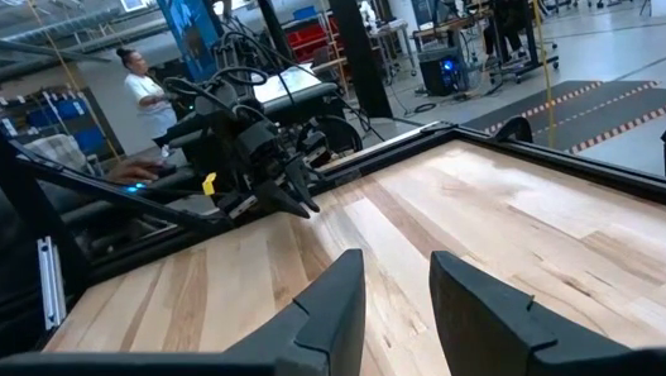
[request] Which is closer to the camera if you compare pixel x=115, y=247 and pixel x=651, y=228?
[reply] Pixel x=651, y=228, I think.
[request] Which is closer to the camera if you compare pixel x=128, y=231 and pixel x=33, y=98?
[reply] Pixel x=128, y=231, I think.
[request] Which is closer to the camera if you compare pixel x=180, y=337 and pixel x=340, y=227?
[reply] Pixel x=180, y=337, I think.
